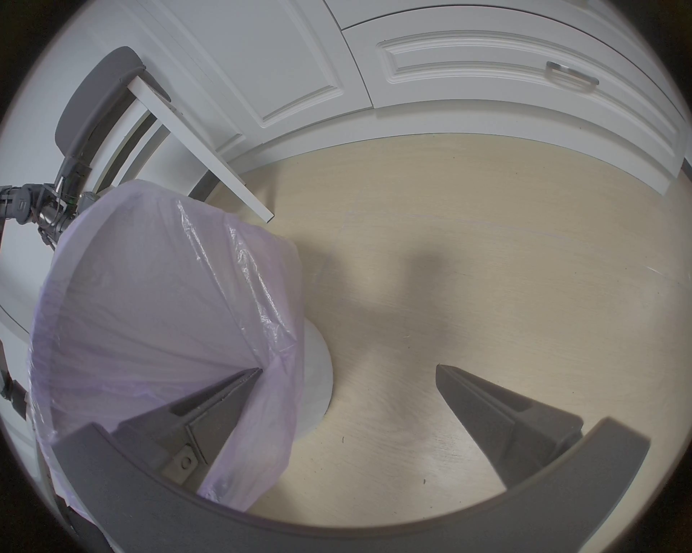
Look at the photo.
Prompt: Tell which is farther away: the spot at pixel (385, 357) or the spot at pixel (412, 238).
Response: the spot at pixel (412, 238)

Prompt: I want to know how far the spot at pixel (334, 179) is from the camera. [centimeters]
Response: 38.9 cm

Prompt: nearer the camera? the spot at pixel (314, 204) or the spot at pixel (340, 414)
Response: the spot at pixel (340, 414)

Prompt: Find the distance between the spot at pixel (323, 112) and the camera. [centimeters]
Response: 36.5 cm

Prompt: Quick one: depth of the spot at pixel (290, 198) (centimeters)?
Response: 42.8 cm

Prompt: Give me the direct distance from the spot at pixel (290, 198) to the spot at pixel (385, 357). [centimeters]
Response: 40.7 cm

